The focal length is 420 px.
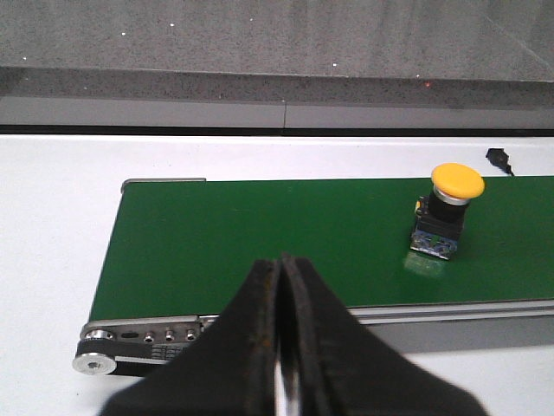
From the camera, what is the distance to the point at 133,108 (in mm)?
567

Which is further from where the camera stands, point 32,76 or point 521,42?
point 521,42

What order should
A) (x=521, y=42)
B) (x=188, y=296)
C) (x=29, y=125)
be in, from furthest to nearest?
(x=521, y=42), (x=29, y=125), (x=188, y=296)

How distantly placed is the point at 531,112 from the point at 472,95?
109 mm

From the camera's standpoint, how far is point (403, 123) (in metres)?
0.621

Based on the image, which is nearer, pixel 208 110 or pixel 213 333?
pixel 213 333

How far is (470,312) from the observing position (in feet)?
1.094

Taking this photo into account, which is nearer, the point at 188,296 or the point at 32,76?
the point at 188,296

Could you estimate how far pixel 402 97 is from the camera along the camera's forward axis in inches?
22.83

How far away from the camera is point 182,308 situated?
30.9 cm

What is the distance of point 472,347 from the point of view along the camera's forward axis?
14.75 inches

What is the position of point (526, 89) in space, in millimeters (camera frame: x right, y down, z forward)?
(338, -135, 582)

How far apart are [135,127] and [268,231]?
0.311m

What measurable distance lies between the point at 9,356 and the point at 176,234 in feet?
0.530

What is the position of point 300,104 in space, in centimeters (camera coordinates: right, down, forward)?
(3.2, -11.6, 58.3)

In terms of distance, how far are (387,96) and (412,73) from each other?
0.142 feet

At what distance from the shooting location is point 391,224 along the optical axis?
388 millimetres

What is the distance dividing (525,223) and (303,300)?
0.382 metres

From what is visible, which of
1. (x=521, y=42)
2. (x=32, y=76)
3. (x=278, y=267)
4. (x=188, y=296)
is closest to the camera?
(x=278, y=267)

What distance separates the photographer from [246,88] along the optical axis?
0.553m

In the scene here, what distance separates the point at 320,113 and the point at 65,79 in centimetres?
33.1

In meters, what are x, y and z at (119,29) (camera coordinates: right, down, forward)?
(-0.228, -0.228, 0.615)

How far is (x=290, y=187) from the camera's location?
16.52 inches
